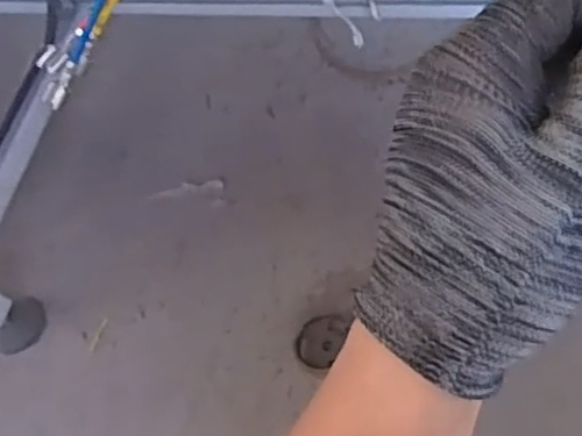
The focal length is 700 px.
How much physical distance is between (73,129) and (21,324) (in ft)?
0.94

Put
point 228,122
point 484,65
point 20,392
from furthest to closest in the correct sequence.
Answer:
point 228,122
point 20,392
point 484,65

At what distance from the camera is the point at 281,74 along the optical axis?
4.011ft

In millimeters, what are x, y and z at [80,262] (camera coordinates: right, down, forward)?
(-287, 62, 1108)

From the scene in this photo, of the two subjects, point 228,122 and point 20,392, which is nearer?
point 20,392

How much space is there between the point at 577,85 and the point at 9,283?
99.9 cm

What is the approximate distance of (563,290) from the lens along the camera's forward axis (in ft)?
0.60

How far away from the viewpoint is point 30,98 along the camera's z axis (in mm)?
1095

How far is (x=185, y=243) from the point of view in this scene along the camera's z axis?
1.10 meters

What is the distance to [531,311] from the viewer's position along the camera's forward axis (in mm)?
185

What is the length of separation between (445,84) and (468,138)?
2.0 centimetres

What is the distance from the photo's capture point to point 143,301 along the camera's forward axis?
1.08 meters

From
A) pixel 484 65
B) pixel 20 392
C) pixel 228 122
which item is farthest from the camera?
pixel 228 122

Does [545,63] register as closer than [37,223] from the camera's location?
Yes

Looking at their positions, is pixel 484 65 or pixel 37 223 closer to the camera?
pixel 484 65

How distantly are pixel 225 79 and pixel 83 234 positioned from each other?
1.093 feet

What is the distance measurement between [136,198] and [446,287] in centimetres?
99.2

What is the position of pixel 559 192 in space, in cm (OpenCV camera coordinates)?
(7.2, -0.7, 17.6)

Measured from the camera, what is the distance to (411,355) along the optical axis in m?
0.19

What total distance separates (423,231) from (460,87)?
43mm

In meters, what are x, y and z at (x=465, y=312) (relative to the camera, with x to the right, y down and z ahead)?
(0.049, 0.026, 0.188)

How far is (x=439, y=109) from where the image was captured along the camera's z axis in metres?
0.20

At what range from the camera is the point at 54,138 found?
1115mm
